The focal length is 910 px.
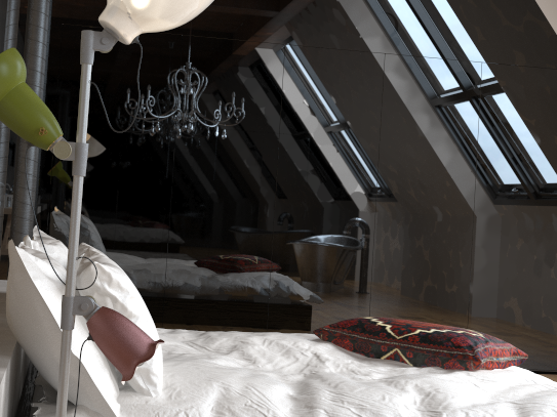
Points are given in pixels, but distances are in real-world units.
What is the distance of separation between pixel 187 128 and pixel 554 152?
2448 millimetres

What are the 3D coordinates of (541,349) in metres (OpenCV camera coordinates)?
(1.70, 0.92, 6.19)

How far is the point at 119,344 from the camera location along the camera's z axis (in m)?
1.97

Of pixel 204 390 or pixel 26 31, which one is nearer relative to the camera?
pixel 204 390

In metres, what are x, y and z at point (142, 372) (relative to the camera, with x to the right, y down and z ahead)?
(-0.38, 0.46, 2.55)

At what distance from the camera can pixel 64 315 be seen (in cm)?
200

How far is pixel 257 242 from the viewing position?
5765 millimetres

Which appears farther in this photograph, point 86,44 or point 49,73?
point 49,73

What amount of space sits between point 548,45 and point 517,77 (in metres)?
0.31

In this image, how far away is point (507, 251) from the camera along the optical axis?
6.13 m

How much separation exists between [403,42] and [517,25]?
79cm

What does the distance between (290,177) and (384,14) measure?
1.23 m

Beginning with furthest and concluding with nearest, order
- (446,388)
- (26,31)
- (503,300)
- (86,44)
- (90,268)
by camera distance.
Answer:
(503,300) > (26,31) > (446,388) > (90,268) > (86,44)

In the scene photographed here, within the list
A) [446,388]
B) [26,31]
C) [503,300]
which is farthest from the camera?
[503,300]

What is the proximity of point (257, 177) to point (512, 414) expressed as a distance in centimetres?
310

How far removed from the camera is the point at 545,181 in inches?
244

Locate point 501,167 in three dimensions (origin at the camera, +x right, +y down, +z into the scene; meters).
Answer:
(1.45, -0.27, 6.12)

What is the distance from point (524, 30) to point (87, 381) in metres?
4.60

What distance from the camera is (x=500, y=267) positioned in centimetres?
612

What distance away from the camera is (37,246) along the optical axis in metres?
3.28

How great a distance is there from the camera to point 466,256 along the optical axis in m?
6.07

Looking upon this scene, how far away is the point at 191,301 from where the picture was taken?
5.67 metres

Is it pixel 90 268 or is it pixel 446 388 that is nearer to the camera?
pixel 90 268
